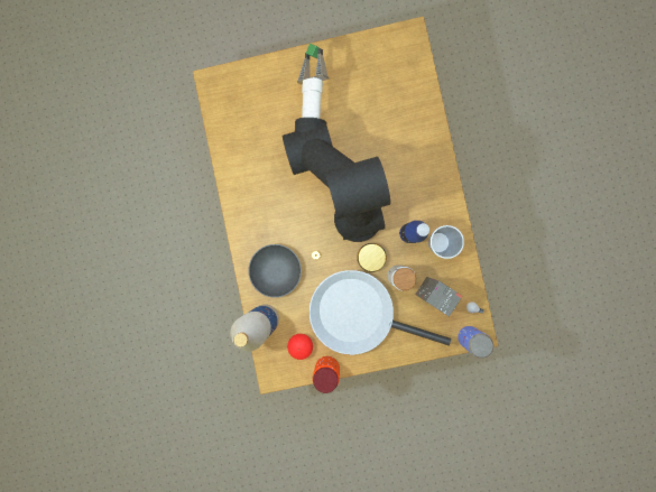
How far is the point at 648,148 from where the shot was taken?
2037 mm

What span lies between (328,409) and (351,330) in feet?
3.03

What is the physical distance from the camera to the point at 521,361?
205.2 centimetres

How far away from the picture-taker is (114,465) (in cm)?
212.3

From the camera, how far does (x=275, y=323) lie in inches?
49.24

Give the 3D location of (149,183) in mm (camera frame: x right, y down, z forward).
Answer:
(-851, -300, 2127)

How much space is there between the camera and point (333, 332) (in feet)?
4.34

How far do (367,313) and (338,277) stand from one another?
13.8cm

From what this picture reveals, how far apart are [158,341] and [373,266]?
1.31 m

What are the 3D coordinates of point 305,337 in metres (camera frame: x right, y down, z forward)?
(-0.064, 0.262, 1.279)

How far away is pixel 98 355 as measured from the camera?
2130mm

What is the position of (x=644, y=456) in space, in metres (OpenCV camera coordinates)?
(1.414, 0.943, 2.028)

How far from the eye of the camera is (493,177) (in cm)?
206.3

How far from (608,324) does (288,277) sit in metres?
1.57

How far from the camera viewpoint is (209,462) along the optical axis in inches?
82.89

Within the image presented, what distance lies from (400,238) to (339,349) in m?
0.37

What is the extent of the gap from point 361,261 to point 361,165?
17.32 inches

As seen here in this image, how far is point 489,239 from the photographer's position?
206.2 cm
